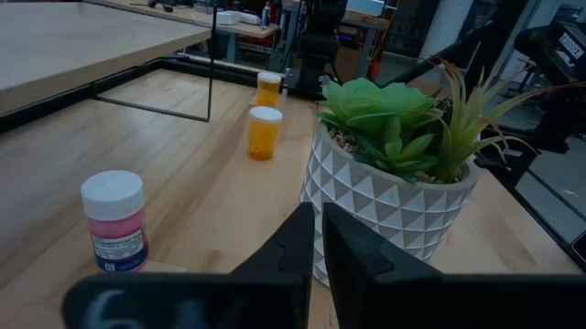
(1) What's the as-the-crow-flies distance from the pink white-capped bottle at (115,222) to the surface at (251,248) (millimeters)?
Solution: 122 mm
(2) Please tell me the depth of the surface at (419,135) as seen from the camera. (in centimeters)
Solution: Approximately 21.5 cm.
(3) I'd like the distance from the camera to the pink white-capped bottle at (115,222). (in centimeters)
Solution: 20.3 cm from the camera.
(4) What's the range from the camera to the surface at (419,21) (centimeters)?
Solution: 416.8 cm or so.
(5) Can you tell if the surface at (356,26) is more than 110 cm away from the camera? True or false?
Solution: true
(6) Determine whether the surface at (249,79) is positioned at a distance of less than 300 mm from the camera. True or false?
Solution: false
